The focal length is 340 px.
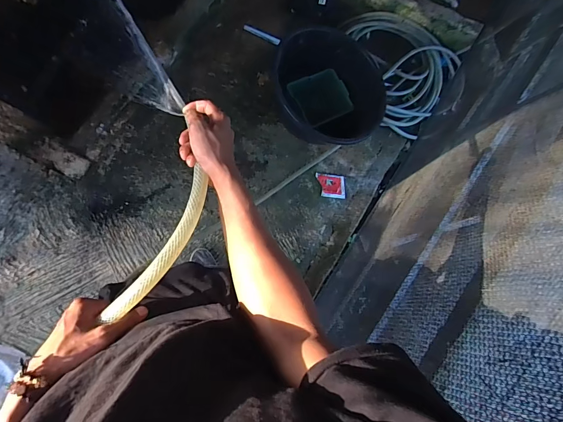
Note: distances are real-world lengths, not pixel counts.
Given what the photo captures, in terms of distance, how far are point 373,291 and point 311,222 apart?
1.426 feet

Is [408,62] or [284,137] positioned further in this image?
[408,62]

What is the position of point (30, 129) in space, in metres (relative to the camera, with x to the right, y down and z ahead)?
(-0.884, -0.287, 1.179)

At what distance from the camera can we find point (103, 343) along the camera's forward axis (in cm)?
38.1

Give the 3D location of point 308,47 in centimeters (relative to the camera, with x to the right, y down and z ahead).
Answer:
(11.6, -72.7, 153.6)

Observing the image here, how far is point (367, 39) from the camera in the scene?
6.382 feet

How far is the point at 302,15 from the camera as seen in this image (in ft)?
6.184

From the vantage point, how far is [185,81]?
150.5 cm

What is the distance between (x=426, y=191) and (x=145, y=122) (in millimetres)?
1080

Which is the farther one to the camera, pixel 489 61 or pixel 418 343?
pixel 489 61

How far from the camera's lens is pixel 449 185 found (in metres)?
1.015

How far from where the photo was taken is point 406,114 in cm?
196.5

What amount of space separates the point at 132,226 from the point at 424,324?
106.7 centimetres

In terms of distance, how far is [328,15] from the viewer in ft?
6.271

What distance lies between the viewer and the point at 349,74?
1.660 meters

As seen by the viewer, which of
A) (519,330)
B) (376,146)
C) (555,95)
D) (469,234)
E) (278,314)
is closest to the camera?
(278,314)

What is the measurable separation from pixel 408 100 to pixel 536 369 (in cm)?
187.8

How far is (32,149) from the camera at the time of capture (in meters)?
1.171

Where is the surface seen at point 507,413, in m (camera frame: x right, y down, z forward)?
(0.238, 0.214, 0.374)

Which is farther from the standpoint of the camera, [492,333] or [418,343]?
[418,343]

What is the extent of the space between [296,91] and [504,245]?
49.27 inches

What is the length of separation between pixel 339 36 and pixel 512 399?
153.9 cm

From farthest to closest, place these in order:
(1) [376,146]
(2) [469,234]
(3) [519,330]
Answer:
1. (1) [376,146]
2. (2) [469,234]
3. (3) [519,330]
